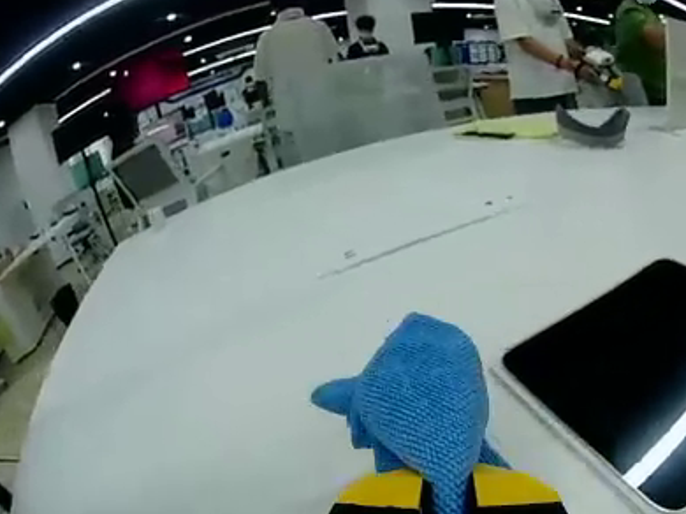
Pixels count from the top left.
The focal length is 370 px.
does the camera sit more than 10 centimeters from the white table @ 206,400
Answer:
yes
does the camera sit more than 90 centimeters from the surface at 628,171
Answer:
no
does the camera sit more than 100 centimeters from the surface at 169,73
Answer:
yes
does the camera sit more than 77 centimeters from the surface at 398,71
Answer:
yes
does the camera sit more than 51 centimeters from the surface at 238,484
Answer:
no
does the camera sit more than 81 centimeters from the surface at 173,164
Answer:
yes
